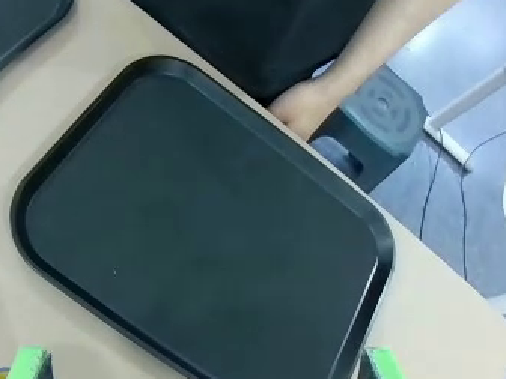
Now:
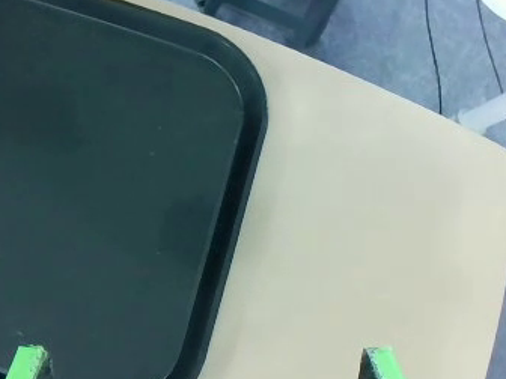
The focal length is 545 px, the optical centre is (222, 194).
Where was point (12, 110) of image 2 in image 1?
[251, 211]
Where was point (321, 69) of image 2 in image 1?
[418, 246]
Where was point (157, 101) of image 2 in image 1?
[333, 236]
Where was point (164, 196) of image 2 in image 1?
[329, 295]
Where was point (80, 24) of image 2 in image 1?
[297, 172]
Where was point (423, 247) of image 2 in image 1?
[455, 369]
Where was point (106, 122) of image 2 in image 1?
[304, 239]
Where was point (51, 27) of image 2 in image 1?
[280, 167]
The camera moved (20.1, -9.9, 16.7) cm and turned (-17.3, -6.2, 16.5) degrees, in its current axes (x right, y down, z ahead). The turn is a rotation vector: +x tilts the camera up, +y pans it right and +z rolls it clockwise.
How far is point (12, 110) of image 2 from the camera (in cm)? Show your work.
Same point in image 1: (251, 211)
Lens distortion: too large to triangulate
Depth by eye ≈ 33.5 cm
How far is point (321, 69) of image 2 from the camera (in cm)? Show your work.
Same point in image 1: (418, 246)
Lens distortion: too large to triangulate
Depth by eye ≈ 39.4 cm
